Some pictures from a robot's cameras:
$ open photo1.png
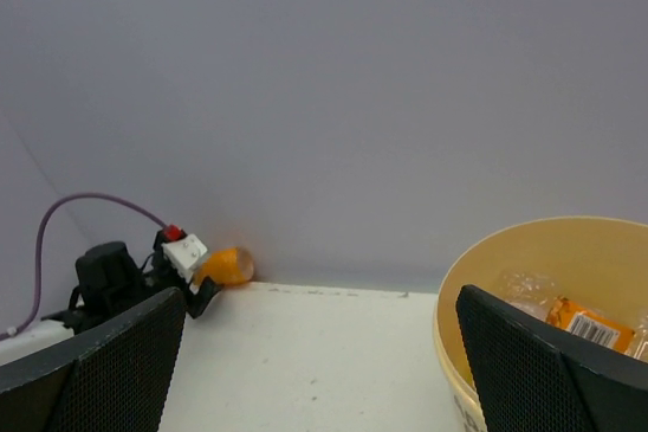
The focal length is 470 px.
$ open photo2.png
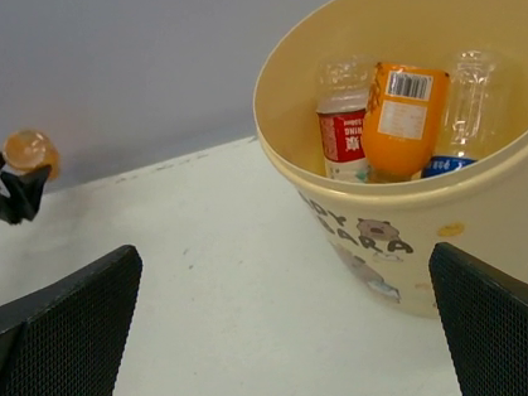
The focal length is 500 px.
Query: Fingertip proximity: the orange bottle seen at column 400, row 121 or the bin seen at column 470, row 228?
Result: the bin
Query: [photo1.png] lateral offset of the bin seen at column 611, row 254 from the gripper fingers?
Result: right: 26.8 centimetres
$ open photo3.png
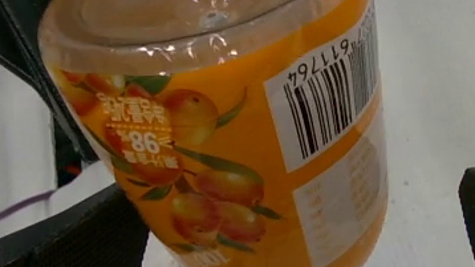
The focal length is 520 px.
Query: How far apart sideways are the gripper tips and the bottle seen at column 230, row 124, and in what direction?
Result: left: 1.1 centimetres
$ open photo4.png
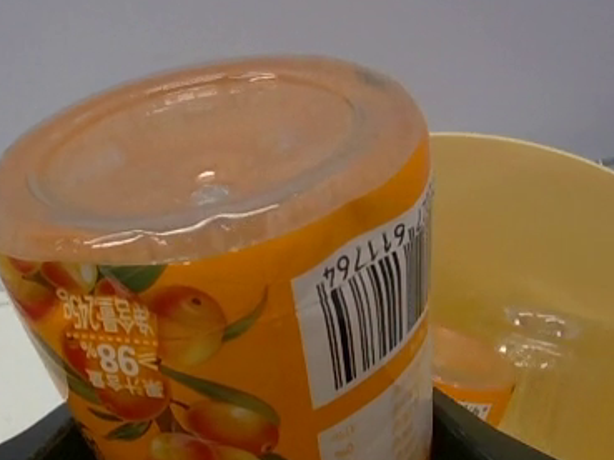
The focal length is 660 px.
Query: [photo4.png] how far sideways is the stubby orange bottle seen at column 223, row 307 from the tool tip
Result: left: 0.4 centimetres
